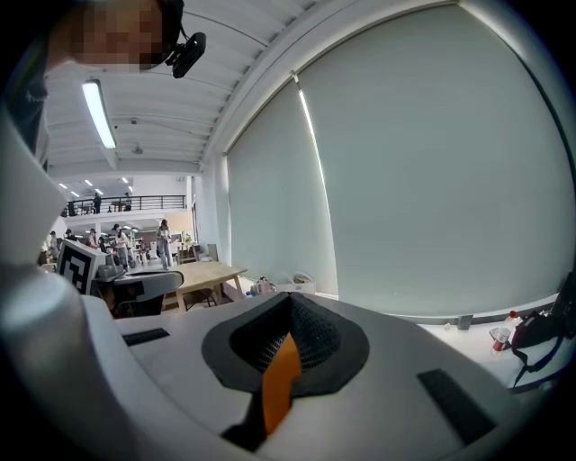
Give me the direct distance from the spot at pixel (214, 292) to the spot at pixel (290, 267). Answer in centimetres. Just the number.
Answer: 179.0
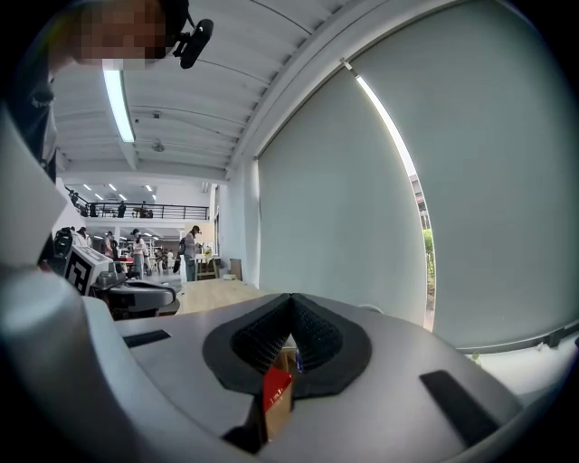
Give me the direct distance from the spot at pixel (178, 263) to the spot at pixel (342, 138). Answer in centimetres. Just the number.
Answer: 381.0
